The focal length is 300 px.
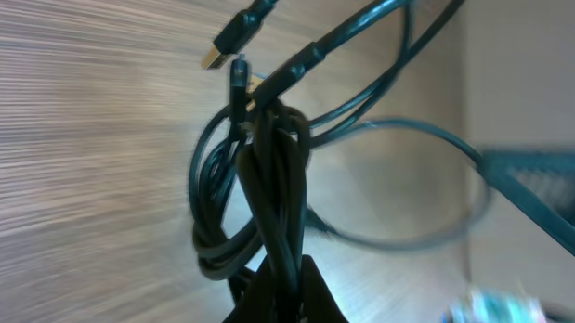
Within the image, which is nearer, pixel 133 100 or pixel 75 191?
pixel 75 191

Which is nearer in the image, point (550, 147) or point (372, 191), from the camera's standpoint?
point (372, 191)

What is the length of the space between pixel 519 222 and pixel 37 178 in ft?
2.867

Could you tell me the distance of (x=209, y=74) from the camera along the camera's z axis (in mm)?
255

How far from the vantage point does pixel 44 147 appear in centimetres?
18.0

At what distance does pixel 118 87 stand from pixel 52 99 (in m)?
0.039

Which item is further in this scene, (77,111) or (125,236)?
(125,236)

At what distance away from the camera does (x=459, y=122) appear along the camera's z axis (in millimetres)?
703

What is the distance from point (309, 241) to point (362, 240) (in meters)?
0.114

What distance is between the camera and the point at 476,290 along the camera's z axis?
0.780 m

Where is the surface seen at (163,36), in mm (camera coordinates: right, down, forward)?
(-94, -95, 228)

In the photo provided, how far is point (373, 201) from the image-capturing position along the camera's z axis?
17.33 inches

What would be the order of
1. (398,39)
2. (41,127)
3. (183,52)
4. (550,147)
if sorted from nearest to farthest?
(41,127) → (183,52) → (398,39) → (550,147)

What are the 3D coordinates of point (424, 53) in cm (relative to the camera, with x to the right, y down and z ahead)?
(25.7, -20.2, 55.8)

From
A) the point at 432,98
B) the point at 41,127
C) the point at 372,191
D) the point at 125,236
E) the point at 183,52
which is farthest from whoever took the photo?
the point at 432,98

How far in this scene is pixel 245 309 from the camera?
0.197 ft

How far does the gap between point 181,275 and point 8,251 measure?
0.356 ft

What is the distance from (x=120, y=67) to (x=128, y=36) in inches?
0.92

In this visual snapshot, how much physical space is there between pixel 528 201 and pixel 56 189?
0.268m

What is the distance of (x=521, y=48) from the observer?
65.6 cm

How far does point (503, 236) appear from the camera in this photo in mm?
720

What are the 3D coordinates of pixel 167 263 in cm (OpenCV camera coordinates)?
(-9.3, 7.9, 23.2)

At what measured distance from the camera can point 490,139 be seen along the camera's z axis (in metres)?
0.716
